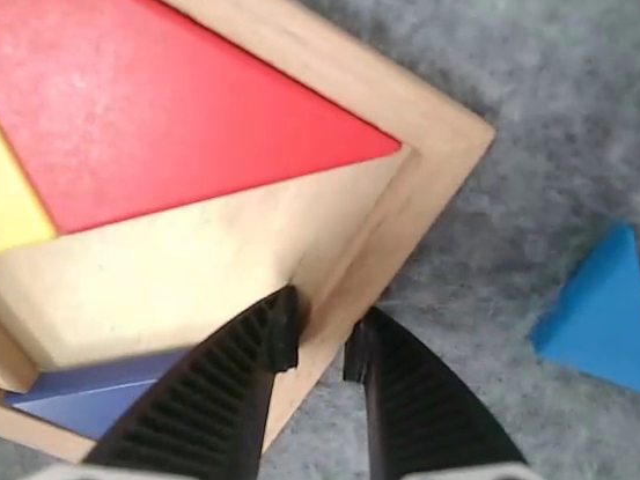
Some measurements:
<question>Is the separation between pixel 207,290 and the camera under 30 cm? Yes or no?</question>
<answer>Yes</answer>
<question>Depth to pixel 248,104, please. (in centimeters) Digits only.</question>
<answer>9.1</answer>
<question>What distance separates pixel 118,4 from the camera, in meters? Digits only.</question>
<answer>0.083</answer>
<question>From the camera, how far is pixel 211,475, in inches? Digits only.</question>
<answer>3.1</answer>
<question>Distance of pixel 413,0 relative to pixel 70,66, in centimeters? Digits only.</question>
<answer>5.9</answer>
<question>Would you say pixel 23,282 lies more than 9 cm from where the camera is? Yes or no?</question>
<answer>Yes</answer>
